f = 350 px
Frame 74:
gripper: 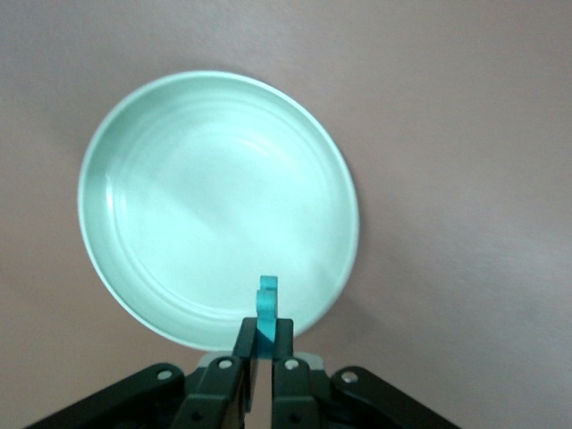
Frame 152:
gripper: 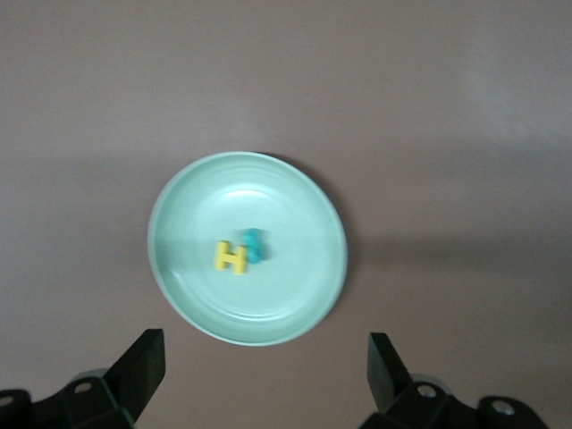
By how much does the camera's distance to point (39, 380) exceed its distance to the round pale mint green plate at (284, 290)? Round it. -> 9 centimetres.
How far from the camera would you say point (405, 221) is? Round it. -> 34 centimetres.
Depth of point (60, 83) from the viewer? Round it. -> 37 centimetres.
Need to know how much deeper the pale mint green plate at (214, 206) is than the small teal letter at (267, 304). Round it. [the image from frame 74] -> 11 centimetres.
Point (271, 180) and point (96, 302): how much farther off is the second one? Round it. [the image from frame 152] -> 8 centimetres.
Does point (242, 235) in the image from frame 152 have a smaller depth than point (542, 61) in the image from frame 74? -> No.
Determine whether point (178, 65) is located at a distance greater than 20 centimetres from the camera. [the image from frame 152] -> Yes.
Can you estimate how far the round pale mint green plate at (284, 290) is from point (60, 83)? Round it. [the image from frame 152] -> 33 centimetres.
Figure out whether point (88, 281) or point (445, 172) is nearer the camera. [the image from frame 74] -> Point (445, 172).
